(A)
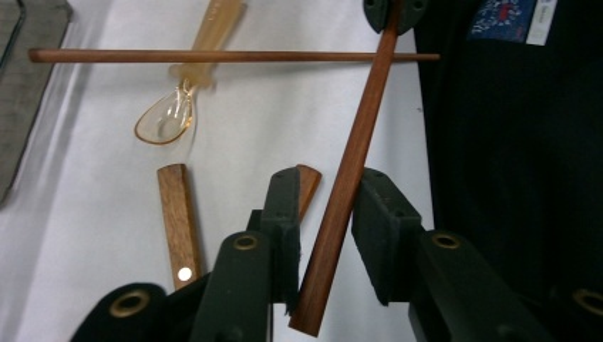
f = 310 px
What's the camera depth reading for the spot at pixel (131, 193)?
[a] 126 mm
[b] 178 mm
[b]
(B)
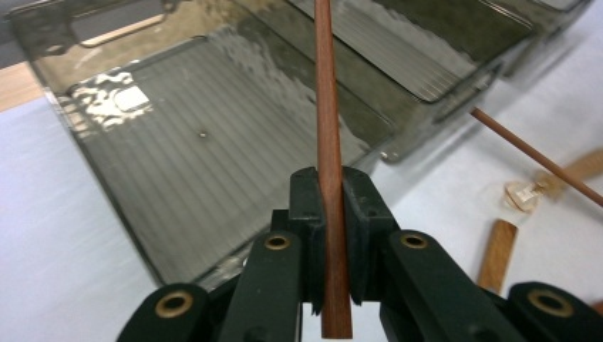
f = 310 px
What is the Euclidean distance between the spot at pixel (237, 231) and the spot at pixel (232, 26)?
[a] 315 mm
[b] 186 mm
[b]
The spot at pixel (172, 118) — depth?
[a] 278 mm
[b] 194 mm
[a]
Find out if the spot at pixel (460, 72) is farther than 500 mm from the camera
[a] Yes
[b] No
[b]
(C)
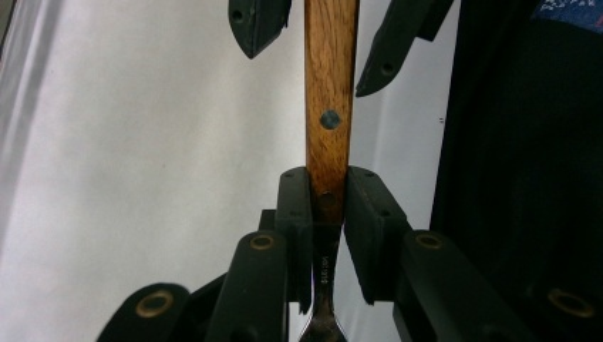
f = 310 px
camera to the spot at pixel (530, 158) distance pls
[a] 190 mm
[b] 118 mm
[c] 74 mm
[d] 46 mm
[a]
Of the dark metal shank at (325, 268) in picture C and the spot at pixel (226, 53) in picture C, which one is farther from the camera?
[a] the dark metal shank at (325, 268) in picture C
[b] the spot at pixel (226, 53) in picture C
[b]
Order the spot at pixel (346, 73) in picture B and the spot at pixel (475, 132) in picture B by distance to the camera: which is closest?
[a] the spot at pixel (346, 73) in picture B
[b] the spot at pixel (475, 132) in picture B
[a]
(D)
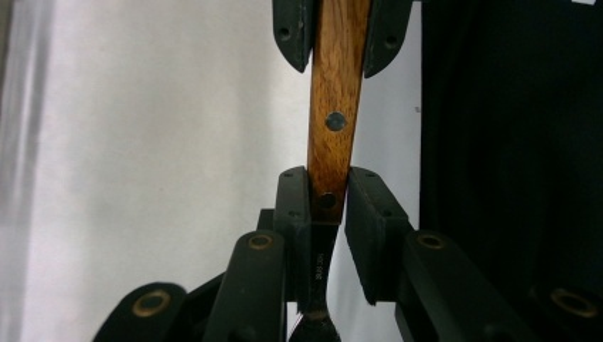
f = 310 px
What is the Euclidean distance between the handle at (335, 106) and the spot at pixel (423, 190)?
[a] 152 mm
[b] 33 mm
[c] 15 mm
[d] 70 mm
[a]
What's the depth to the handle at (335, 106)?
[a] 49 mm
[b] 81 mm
[b]
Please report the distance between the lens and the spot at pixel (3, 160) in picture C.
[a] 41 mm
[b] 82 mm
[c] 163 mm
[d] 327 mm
[c]
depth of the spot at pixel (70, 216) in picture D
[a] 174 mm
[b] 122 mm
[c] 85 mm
[a]
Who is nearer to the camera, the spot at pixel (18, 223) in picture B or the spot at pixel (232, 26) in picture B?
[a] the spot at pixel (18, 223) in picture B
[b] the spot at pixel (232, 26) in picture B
[a]
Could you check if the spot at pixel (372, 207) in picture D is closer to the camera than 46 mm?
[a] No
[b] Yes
[a]
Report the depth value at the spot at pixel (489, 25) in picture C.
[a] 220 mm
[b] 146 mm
[a]
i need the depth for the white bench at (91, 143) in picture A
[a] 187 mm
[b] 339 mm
[a]
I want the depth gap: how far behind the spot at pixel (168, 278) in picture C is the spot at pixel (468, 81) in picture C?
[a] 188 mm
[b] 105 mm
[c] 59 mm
[c]
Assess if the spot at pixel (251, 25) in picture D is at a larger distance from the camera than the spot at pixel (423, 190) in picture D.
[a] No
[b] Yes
[a]
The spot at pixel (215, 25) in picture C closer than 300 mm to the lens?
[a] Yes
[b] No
[a]
